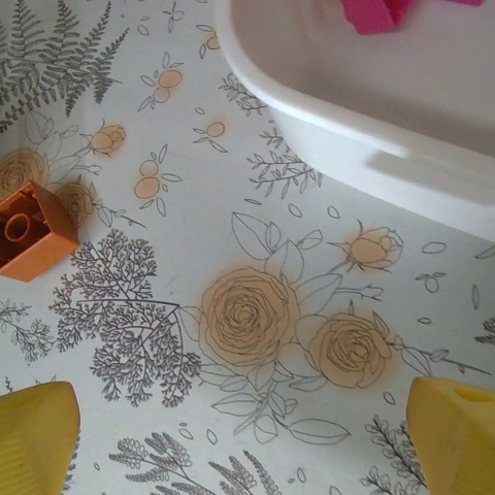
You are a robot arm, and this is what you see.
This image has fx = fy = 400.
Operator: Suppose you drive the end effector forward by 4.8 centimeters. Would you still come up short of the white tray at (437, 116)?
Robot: yes
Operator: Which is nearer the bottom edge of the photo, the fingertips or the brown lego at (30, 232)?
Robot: The fingertips are closer to the bottom edge than the brown lego at (30, 232).
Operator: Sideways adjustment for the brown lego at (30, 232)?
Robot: For the fingers to line up with the brown lego at (30, 232), the hand should shift 9.0 centimeters left.
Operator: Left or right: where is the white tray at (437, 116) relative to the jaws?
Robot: To grasp the white tray at (437, 116), the jaws have to slide right.
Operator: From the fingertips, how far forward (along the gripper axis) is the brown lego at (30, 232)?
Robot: In the pointing direction, the distance still to close between the jaws and the brown lego at (30, 232) is 9.1 centimeters.
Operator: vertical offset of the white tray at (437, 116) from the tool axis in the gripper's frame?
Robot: The up/down offset of the white tray at (437, 116) from the tool axis, in gripper coordinates, is 5.2 centimeters up.
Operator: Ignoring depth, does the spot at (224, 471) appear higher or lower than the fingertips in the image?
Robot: In the image, the spot at (224, 471) appears lower than the fingertips.
